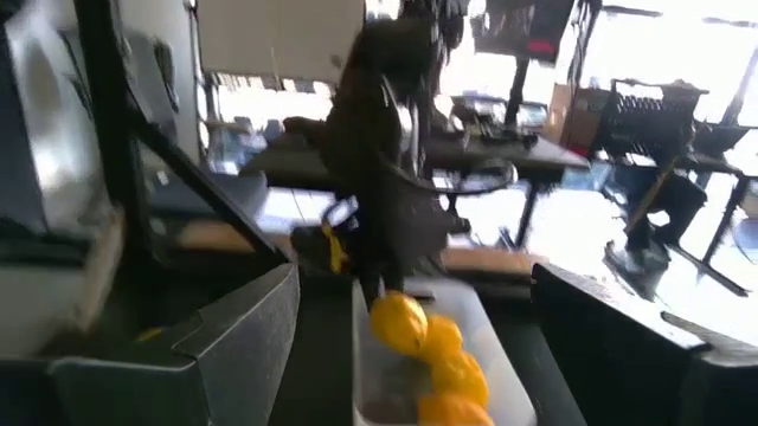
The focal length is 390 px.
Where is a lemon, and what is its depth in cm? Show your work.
Location: (398, 317)
Edge pixels: (370, 309), (425, 334)
Size in the image = sqrt((425 - 370)**2 + (334 - 309)**2) = 60 px
Actual size ~ 6.1 cm
Depth = focal length * actual size / size in the image = 390 * 6.1 / 60 = 39.6 cm
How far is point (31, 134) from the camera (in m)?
2.009
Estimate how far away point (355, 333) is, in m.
0.425
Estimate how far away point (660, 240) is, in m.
2.715
